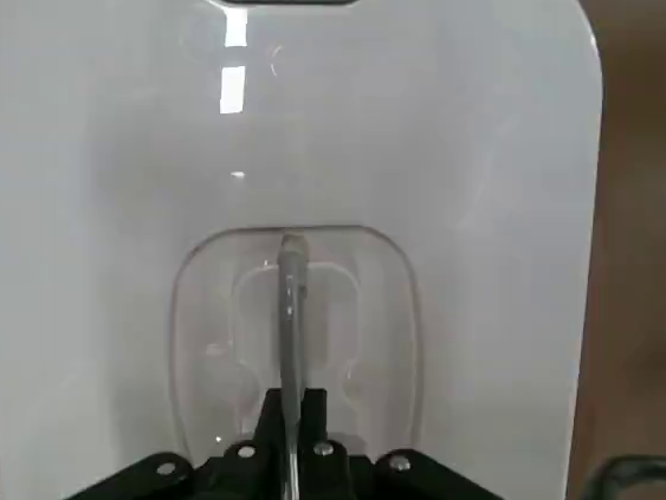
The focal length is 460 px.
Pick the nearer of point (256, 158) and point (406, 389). Point (256, 158).
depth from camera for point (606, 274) About 54.0 cm.
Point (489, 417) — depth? About 18.0 cm.
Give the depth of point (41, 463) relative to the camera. About 16.2 cm.
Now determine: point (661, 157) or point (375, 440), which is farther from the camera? Point (661, 157).
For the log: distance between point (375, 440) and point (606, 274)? About 47.5 cm.
